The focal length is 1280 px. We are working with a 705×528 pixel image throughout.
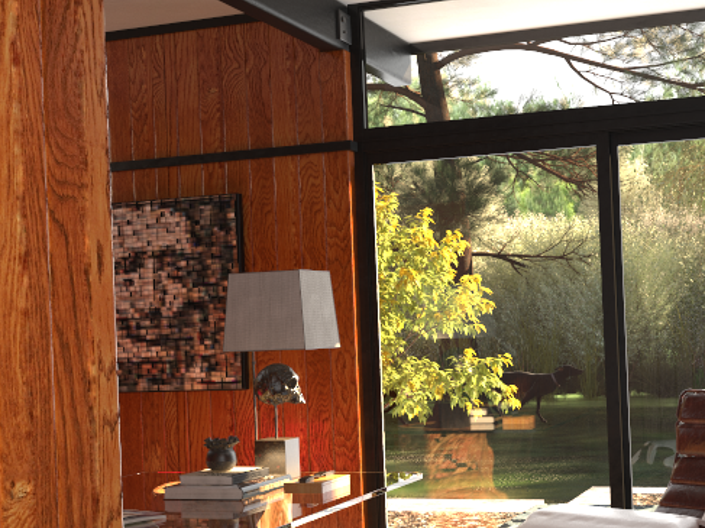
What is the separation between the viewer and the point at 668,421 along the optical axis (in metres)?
5.15

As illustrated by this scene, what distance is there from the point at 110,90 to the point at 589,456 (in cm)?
275

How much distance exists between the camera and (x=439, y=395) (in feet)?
17.9

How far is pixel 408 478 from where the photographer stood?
173 inches

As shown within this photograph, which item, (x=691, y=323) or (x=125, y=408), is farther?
(x=125, y=408)

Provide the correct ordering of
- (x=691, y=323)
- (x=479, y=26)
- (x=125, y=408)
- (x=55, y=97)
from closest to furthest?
1. (x=55, y=97)
2. (x=691, y=323)
3. (x=479, y=26)
4. (x=125, y=408)

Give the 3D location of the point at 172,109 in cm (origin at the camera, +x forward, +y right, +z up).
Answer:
(589, -81, 70)

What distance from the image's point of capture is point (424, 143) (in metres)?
5.51

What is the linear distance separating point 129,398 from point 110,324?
14.0ft

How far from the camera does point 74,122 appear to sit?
1.72 metres

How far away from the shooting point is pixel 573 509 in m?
4.06

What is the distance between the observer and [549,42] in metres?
5.34

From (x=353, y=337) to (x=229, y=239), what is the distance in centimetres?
71

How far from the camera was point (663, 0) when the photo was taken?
17.0 feet

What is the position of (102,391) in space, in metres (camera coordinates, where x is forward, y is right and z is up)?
(1.74, -0.34, -0.17)

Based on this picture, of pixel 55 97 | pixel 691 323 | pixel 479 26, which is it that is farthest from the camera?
pixel 479 26

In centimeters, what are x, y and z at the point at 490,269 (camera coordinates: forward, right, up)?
(540, 58, -3)

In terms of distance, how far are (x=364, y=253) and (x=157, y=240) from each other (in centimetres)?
96

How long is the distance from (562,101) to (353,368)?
56.2 inches

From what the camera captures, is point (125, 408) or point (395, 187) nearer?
point (395, 187)

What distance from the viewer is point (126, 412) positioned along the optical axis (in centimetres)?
594

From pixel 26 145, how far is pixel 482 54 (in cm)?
402

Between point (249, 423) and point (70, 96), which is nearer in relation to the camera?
point (70, 96)
